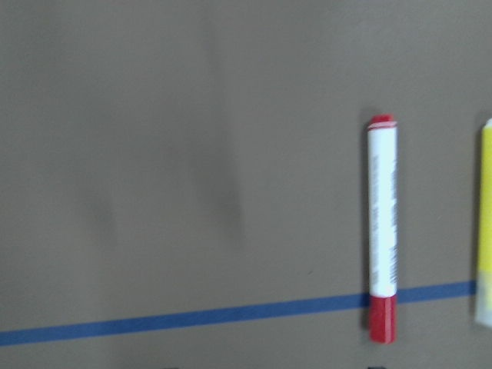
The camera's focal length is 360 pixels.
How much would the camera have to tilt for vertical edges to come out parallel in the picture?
Around 84 deg

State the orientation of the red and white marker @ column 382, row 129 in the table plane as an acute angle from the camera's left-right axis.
Around 87 deg

